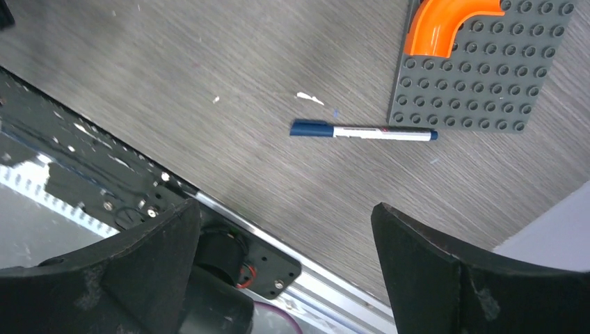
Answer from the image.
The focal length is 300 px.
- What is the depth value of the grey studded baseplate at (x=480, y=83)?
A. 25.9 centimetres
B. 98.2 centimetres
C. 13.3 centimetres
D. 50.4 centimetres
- A
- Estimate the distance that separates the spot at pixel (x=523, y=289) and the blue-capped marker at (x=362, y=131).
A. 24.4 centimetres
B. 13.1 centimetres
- A
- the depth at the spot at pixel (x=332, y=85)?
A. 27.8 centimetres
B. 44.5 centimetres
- A
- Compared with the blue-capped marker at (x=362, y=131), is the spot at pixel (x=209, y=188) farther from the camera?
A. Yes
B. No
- A
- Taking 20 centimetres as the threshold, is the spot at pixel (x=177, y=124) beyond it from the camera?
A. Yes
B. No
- A
